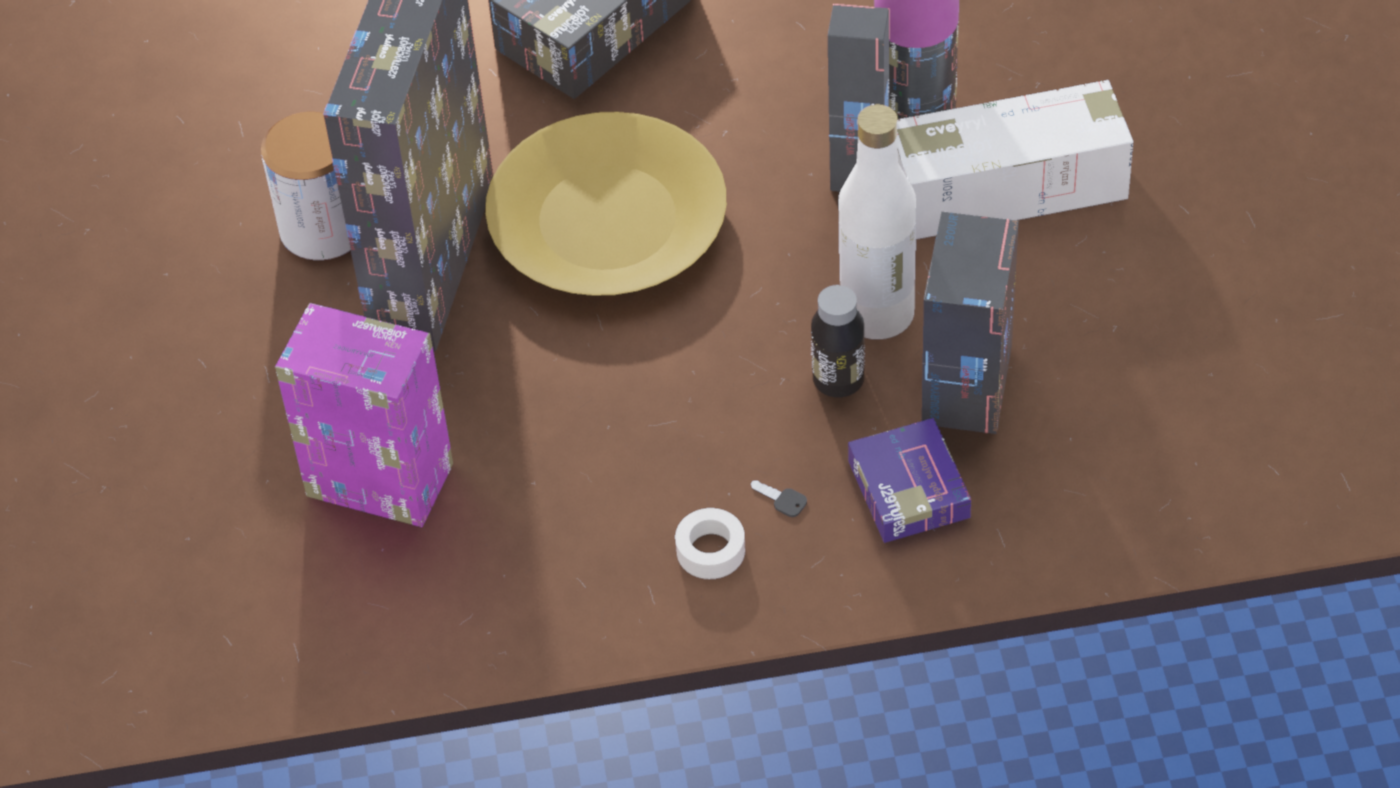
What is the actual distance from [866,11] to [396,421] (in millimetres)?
513

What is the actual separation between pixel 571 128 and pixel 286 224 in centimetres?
26.0

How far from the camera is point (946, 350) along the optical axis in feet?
8.043

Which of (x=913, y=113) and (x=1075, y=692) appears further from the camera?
(x=1075, y=692)

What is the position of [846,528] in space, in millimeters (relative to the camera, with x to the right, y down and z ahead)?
(114, 104, 2475)

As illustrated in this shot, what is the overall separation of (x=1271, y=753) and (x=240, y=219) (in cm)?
129.9

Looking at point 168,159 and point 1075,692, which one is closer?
point 168,159

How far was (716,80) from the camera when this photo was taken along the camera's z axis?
2.769 m

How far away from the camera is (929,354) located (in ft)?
8.069

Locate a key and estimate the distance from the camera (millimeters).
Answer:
(783,499), 2491 millimeters

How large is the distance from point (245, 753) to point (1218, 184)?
0.937 m

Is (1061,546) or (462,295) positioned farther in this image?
(462,295)

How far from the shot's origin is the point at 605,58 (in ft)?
9.077

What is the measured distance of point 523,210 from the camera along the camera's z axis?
267.6 cm

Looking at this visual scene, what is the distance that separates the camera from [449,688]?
2.402 m

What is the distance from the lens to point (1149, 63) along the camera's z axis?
9.051ft

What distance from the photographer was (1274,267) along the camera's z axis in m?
2.615

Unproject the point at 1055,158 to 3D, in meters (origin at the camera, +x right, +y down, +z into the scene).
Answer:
(0.290, -0.192, 2.605)
